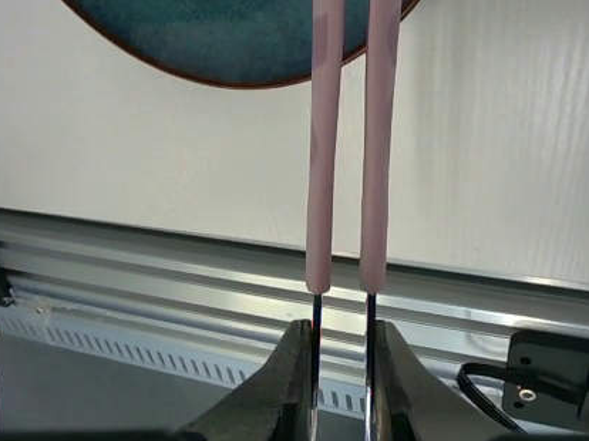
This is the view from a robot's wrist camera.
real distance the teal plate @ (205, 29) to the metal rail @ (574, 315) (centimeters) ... 22.9
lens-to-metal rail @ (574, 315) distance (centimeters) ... 27.8
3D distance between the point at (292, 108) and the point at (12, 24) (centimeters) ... 16.7
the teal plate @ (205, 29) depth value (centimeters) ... 25.3
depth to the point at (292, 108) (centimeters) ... 28.2
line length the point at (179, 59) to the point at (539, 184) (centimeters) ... 17.3
